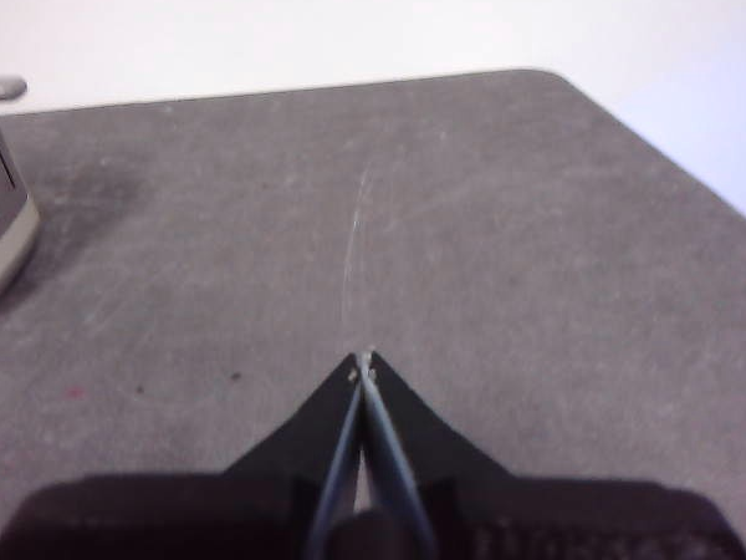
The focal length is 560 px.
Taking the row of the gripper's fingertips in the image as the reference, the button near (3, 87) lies above it.
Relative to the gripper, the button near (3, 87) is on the left.
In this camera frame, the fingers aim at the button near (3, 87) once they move up.
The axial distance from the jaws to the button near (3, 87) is 26.9 centimetres.
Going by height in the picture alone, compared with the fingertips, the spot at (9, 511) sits lower.
